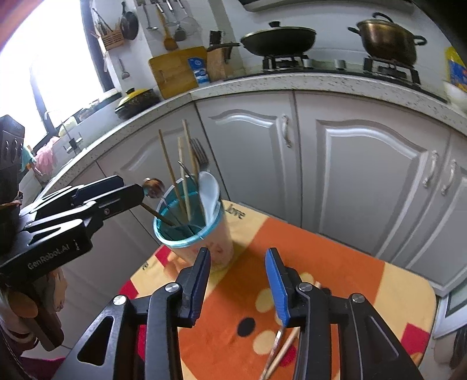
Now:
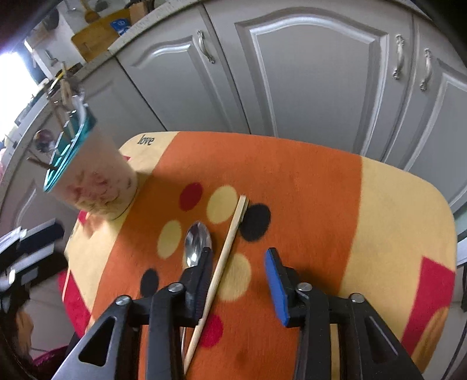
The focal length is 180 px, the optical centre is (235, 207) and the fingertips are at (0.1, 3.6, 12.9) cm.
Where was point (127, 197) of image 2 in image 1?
[226, 261]
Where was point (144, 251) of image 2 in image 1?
[242, 305]
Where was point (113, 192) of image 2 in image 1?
[221, 258]
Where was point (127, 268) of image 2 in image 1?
[225, 314]
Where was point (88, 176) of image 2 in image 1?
[214, 246]
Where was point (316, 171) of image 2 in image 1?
[359, 272]
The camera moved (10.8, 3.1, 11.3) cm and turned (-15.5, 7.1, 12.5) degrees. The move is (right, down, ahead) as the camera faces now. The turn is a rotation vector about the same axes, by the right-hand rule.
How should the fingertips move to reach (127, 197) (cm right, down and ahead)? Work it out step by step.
Same point in image 1: (226, 261)
Lens distortion: too large to triangulate
Depth by eye: about 21.9 cm
Right of the camera: about -15.0 cm
Down from the camera: about -1.4 cm
From the fingertips = (right, down, depth) - fingertips = (-15.0, -1.4, 21.9) - (0.1, 3.6, 12.9) = (-15.1, -5.0, 9.0) cm
Would the fingertips close on that exact spot? no
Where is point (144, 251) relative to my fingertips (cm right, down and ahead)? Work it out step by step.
Same point in image 1: (242, 305)
Lens distortion: too large to triangulate
Depth by eye: about 18.1 cm
Right of the camera: about -10.2 cm
Down from the camera: about 5.0 cm
From the fingertips = (right, down, depth) - fingertips = (-10.2, 5.0, 18.1) - (0.1, 3.6, 12.9) = (-10.3, 1.4, 5.2) cm
Would the fingertips close on that exact spot? no
